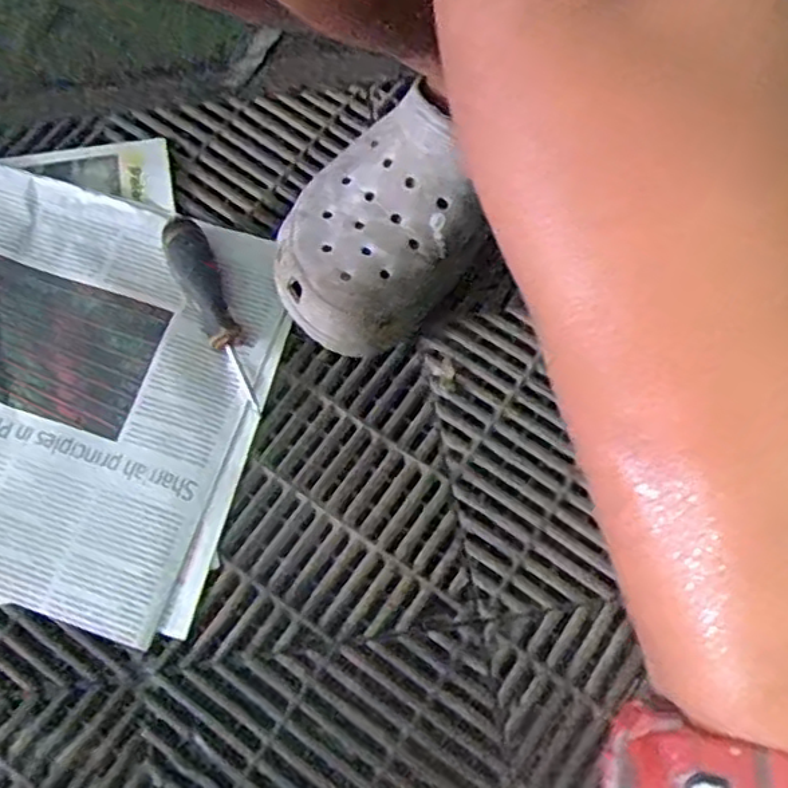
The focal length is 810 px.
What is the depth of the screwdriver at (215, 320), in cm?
54.3
